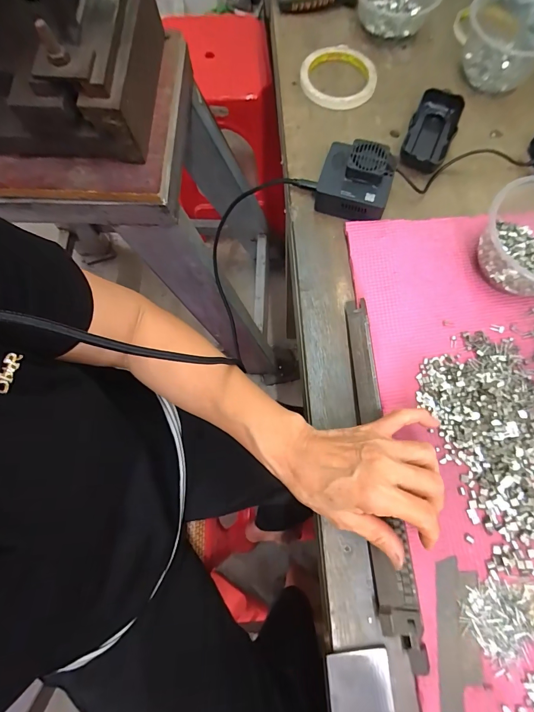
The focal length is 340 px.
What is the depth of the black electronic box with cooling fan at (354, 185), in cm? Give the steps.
Edges: (356, 139), (355, 220)
Real size ~ 9.1 cm
Apparent size = sqrt((356 - 355)**2 + (220 - 139)**2) = 81 px
Distance = focal length * real size / apparent size = 340 * 9.1 / 81 = 38.2 cm
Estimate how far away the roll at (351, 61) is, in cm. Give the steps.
Edges: (299, 77), (377, 77)
Real size ~ 10.1 cm
Apparent size = 377 - 299 = 78 px
Distance = focal length * real size / apparent size = 340 * 10.1 / 78 = 44.0 cm
